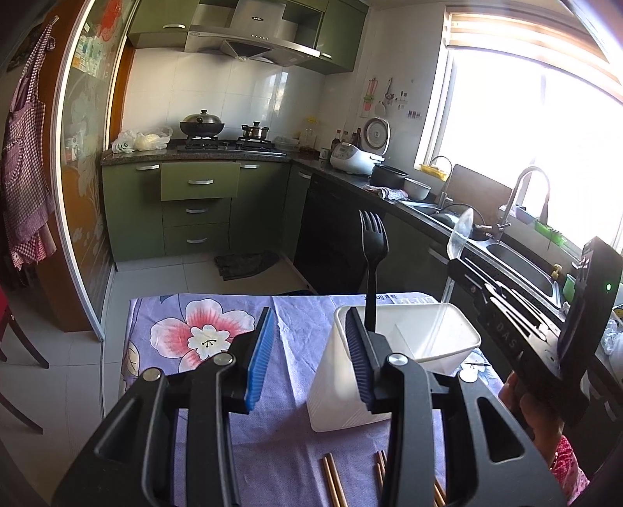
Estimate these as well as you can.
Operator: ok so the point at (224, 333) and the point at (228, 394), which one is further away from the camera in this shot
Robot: The point at (224, 333), I'd say.
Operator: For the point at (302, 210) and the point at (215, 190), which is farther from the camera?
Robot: The point at (302, 210) sits farther back.
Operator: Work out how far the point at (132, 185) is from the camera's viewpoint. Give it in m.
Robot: I'd say 1.07 metres.
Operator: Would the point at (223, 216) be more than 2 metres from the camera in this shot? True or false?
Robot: False.
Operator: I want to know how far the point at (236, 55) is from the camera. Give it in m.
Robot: Around 1.24 metres.
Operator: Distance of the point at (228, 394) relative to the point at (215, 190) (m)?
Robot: roughly 1.41 metres
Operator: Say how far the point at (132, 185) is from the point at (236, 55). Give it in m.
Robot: About 1.18 metres, straight-line.
